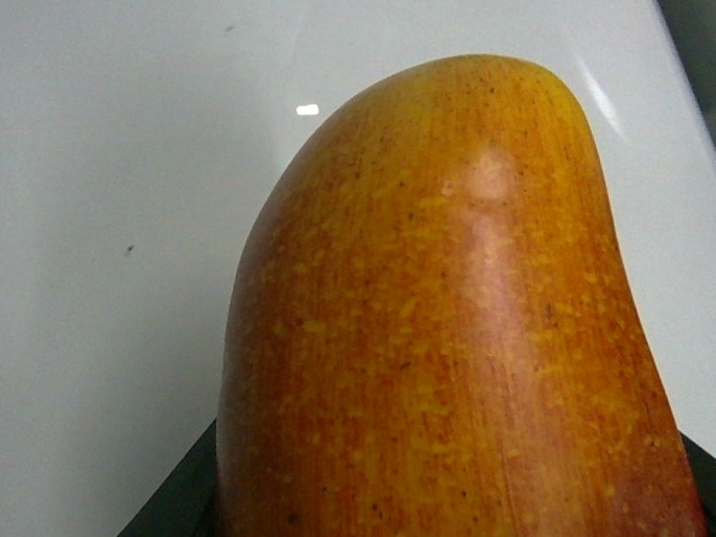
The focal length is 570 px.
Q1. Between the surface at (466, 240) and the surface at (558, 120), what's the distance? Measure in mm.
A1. 23

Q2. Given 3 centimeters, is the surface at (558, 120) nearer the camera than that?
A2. no

